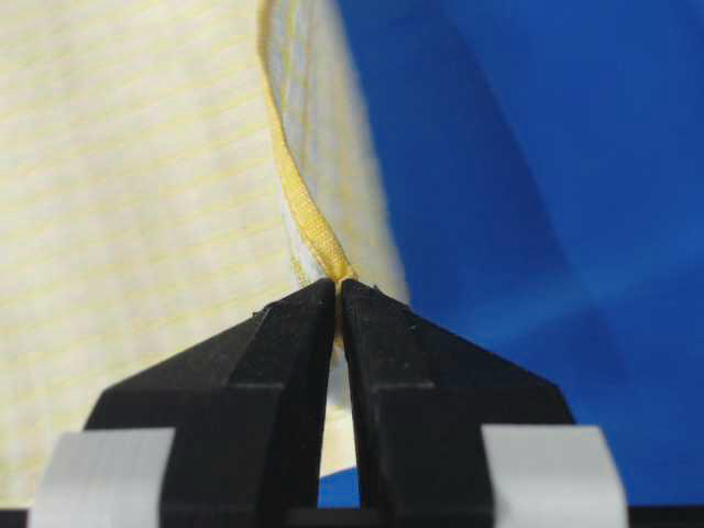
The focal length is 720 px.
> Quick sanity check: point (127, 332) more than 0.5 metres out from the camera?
No.
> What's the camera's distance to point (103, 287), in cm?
28.4 centimetres.
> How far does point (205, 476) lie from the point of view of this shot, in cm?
6.9 centimetres.
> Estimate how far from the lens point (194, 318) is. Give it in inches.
10.8 inches.
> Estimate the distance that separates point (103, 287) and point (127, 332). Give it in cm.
2.2 centimetres.
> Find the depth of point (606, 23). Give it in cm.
29.0 centimetres.
